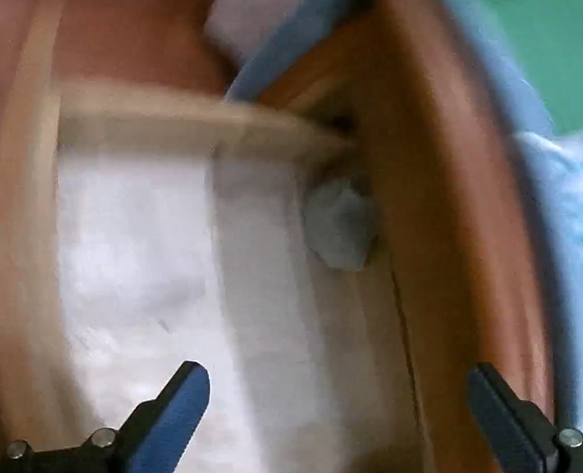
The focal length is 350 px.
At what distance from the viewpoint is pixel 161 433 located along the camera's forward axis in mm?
78

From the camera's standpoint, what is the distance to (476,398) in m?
0.091

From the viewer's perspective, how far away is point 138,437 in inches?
2.78

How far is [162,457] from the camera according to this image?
0.249ft

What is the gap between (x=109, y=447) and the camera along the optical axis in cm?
6.6

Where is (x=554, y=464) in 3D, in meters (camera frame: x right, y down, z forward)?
(0.059, 0.052, 0.050)

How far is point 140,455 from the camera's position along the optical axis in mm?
66

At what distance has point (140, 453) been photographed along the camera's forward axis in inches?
2.60

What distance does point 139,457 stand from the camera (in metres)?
0.065

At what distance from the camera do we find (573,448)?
0.050m
